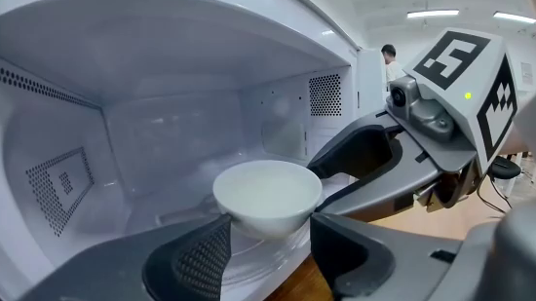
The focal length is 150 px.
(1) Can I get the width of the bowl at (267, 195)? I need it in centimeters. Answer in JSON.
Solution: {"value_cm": 7.7}
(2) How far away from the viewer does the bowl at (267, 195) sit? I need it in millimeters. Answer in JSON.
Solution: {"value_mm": 107}
